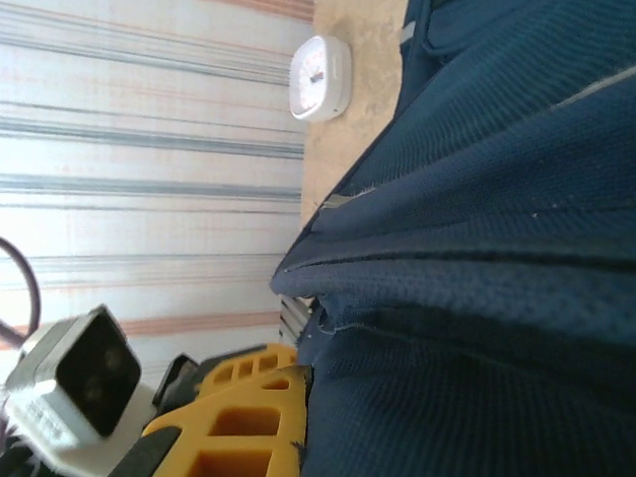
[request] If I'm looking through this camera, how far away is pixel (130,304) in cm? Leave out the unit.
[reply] 63.0
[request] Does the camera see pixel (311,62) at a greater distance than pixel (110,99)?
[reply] No.
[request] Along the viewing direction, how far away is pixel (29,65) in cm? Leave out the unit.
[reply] 51.6
